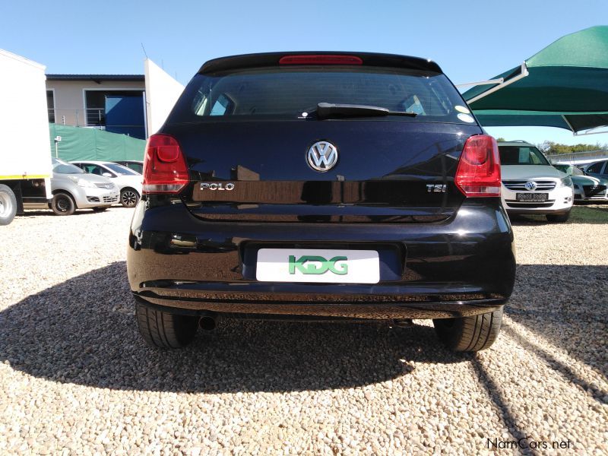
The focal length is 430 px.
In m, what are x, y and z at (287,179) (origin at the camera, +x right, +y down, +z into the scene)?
(-0.07, -0.20, 1.79)

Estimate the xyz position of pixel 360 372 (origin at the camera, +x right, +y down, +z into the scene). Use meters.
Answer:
(0.29, 0.73, 2.19)

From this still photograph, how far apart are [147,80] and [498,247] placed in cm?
473

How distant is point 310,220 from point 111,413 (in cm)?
118

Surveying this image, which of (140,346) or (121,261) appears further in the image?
(121,261)

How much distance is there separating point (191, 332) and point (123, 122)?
26174 mm

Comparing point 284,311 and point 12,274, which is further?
point 12,274

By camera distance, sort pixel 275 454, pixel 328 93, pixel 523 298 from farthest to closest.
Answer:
pixel 523 298 → pixel 328 93 → pixel 275 454

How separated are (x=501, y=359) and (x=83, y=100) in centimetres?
3078

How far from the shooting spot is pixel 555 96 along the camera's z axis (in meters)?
10.8

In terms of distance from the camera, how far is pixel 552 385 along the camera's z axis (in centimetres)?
208

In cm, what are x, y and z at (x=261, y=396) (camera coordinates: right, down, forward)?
(-19, 77, 196)

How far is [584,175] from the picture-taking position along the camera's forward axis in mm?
13750

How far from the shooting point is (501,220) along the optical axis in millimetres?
1866

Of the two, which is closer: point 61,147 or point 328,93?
point 328,93

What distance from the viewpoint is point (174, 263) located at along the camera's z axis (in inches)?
71.1

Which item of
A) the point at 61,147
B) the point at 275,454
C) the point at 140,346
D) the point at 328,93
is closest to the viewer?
the point at 275,454

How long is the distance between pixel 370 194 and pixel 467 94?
10.9 m

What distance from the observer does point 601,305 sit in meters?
3.31

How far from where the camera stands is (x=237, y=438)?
1.67 meters

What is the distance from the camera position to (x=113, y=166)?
42.0ft

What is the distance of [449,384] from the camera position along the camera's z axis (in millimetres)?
2068

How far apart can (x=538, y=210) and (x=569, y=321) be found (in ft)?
19.3
